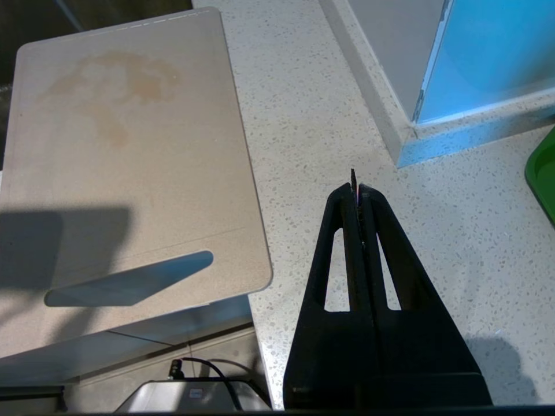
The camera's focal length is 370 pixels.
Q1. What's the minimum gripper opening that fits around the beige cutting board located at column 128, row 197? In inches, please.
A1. Approximately 10.1 in.

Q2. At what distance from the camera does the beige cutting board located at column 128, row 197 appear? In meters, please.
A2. The camera is 0.373 m from the beige cutting board located at column 128, row 197.

